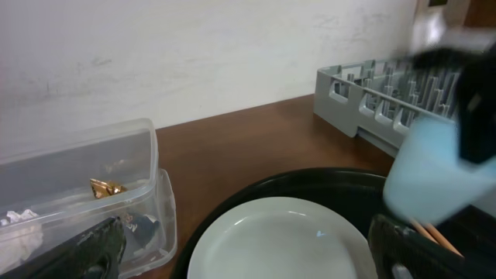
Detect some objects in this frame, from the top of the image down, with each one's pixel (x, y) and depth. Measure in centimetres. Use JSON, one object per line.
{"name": "gray dish rack", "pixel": [378, 101], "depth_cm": 42.5}
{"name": "clear plastic container", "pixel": [51, 180], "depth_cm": 38.7}
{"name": "gold foil wrapper", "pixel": [101, 189], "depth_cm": 37.2}
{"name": "black round tray", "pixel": [356, 195], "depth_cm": 35.3}
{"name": "white plate", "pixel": [271, 238], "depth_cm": 29.9}

